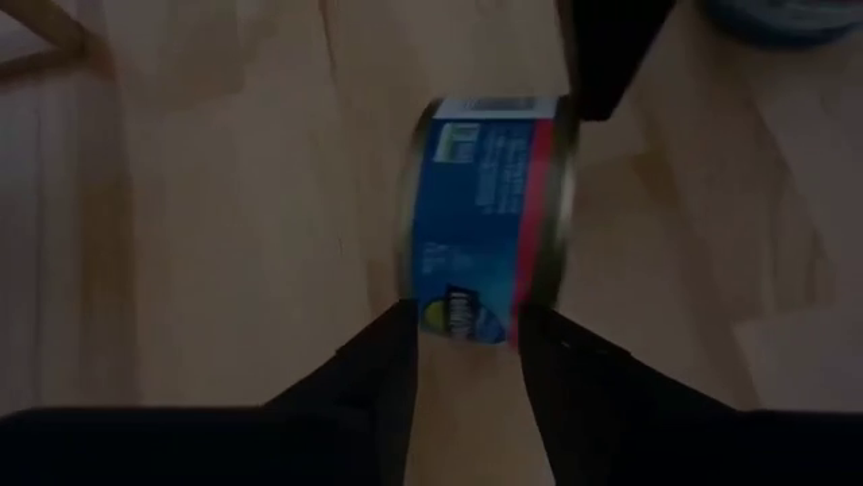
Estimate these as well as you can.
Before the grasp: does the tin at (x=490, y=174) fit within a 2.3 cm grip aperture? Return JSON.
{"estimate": false}

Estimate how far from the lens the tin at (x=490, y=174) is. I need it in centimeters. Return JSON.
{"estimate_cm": 10.6}

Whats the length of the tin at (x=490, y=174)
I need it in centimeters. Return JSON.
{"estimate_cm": 6.5}

